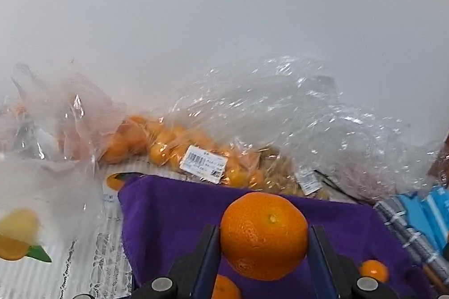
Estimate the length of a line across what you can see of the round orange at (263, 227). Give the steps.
Actual size: about 4.0 cm
Endpoints: (263, 192), (263, 280)
Size in the image = 280 - 192 = 88 px
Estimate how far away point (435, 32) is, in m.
0.464
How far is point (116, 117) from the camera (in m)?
0.309
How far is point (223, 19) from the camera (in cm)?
36.8
